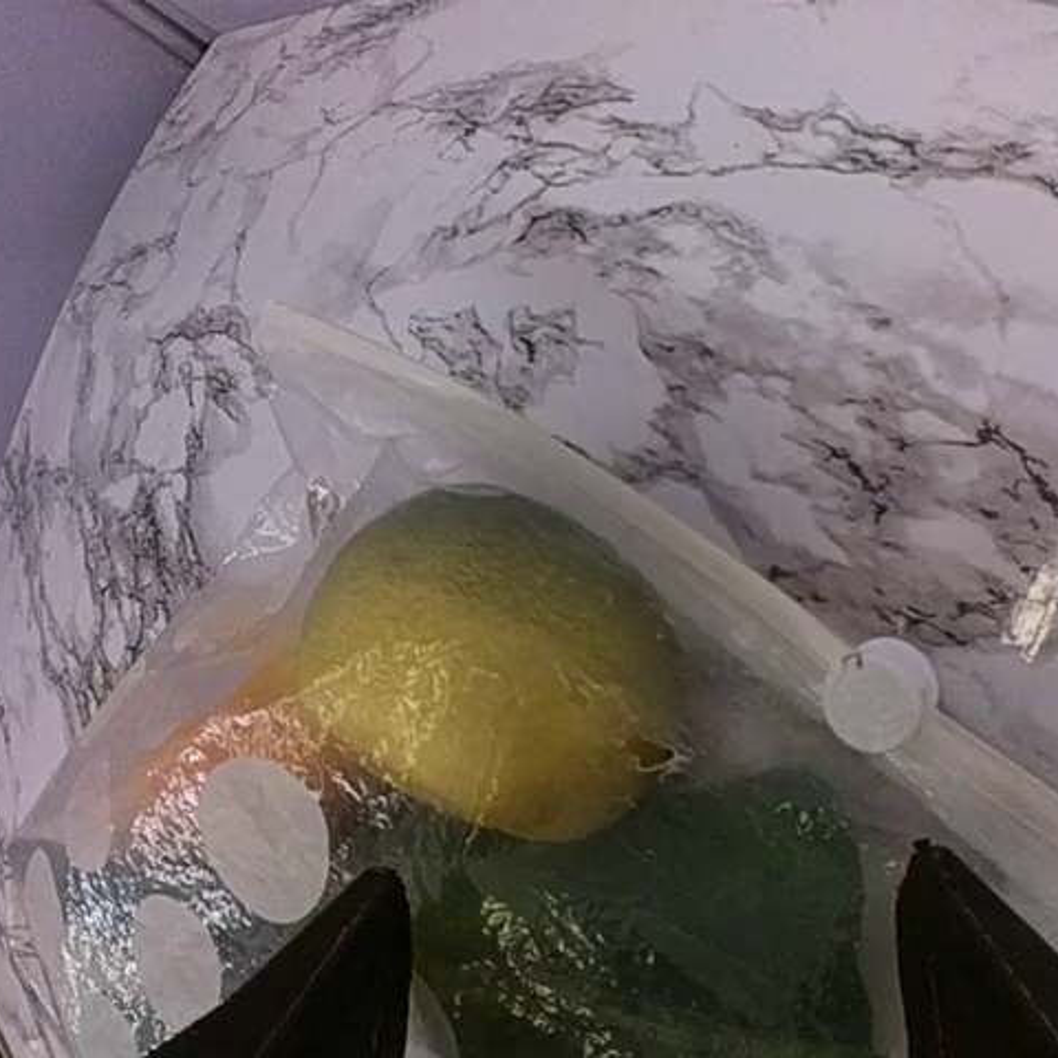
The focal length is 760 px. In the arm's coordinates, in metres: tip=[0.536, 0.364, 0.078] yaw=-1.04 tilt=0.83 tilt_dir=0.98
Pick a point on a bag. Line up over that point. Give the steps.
Bag: at (463, 671)
Spot straight below the gripper: (777, 843)
Offset right in the image ≈ -0.027 m
Offset up in the image ≈ 0.033 m
Image right, in the arm's axes = (cos(yaw), sin(yaw)) = (cos(-1.04), sin(-1.04)) = (0.506, -0.862)
Image up, in the arm's axes = (-sin(yaw), cos(yaw)) = (0.862, 0.506)
Move = offset right × image right + offset up × image up = -0.027 × (0.506, -0.862) + 0.033 × (0.862, 0.506) = (0.015, 0.040) m
New position = tip + move = (0.536, 0.364) + (0.015, 0.040) = (0.551, 0.404) m
Length of the move = √(0.015² + 0.040²) = 0.043 m
Lined up to begin with (within 0.02 m)? 0.043 ≥ 0.02, so no
